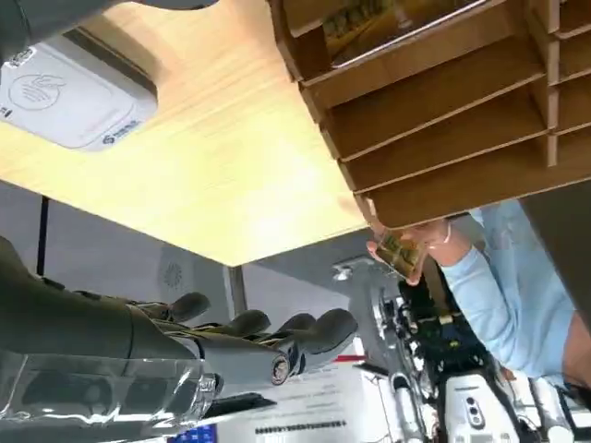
### Can you tell how far the card at pixel (382, 24) is from the camera in centimetres? Tell me briefly.
In this image, the depth of the card at pixel (382, 24) is roughly 18.0 centimeters.

### Quick one: depth of the sensor at pixel (74, 92) in centimetres? Tell me briefly.
The distance from the camera to the sensor at pixel (74, 92) is 24.5 centimeters.

### the depth at pixel (419, 134) in centimetres? Tell me briefly.
The distance between the lens and pixel (419, 134) is 23.4 centimeters.

### As seen in the photo, which lies farther from the camera: pixel (433, 87) or pixel (517, 396)? Tell me briefly.
Ranking pixel (433, 87) and pixel (517, 396) by depth, the farther comes out as pixel (517, 396).

